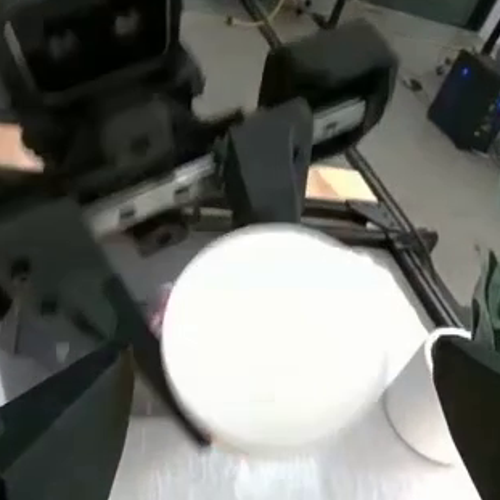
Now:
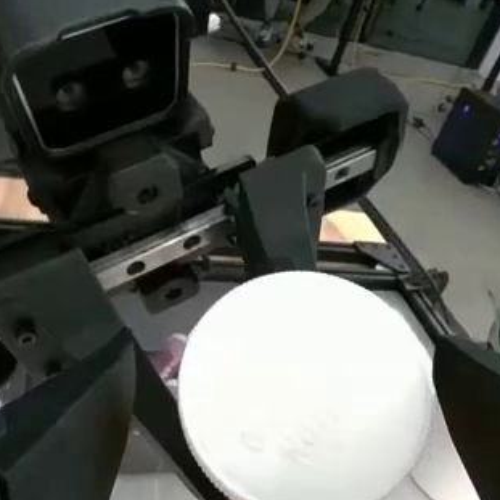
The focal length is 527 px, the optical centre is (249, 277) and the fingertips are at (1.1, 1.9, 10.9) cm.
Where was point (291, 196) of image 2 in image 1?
[278, 150]
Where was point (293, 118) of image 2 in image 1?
[283, 70]
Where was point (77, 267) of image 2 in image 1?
[71, 217]
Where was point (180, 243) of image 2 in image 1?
[171, 189]
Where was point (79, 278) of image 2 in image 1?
[73, 228]
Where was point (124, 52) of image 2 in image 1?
[116, 0]
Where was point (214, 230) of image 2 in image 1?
[204, 181]
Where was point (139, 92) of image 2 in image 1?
[130, 40]
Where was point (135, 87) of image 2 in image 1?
[127, 35]
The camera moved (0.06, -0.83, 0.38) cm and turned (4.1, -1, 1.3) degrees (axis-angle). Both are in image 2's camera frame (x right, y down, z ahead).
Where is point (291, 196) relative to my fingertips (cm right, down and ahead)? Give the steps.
Match in image 1: (278, 150)
Lens distortion: small
With the camera's turn undone = (278, 150) rotated by (-4.1, 1, -1.3) degrees = (284, 188)
Disparity in y = 188 - 196 = -8 px, too small to triangulate
Depth by eye ≈ 15.3 cm
Right of the camera = (x - centre x) × depth / focal length = (291 - 249) × 15.3 / 527 = 1.2 cm
Down from the camera = (y - centre y) × depth / focal length = (196 - 277) × 15.3 / 527 = -2.4 cm
Offset = (right, down, depth) - fingertips = (1.2, -2.4, 15.3) - (1.1, 1.9, 10.9) = (0.1, -4.3, 4.4) cm
If I closed now, would that point be between the fingertips? no
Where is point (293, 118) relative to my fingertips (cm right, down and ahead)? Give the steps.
Match in image 1: (283, 70)
Lens distortion: small
With the camera's turn undone = (283, 70) rotated by (-4.1, 1, -1.3) degrees = (287, 111)
Disparity in y = 111 - 118 = -7 px, too small to triangulate
Depth by eye ≈ 16.6 cm
Right of the camera = (x - centre x) × depth / focal length = (293 - 249) × 16.6 / 527 = 1.4 cm
Down from the camera = (y - centre y) × depth / focal length = (118 - 277) × 16.6 / 527 = -5.0 cm
Offset = (right, down, depth) - fingertips = (1.4, -5.0, 16.6) - (1.1, 1.9, 10.9) = (0.3, -6.9, 5.7) cm
If I closed now, would that point be between the fingertips? no
